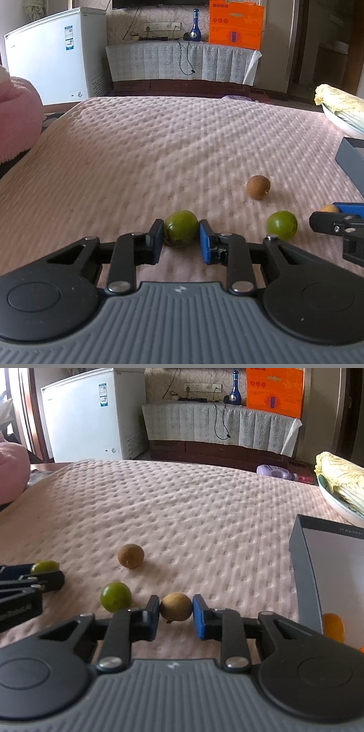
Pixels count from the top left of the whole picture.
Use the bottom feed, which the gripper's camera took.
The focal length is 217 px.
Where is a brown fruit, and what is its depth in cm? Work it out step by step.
Pixel: (175, 607)
Endpoints: (174, 592), (177, 621)
Size in pixels = √((177 − 174)² + (621 − 592)²) = 29 px
Real size ≈ 1.8 cm
Depth = focal length × real size ÷ size in pixels = 217 × 1.8 ÷ 29 = 13.5 cm
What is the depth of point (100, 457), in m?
1.645
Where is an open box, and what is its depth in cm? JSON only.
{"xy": [308, 577], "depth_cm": 15.5}
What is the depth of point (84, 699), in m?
0.039
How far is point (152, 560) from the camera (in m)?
0.224
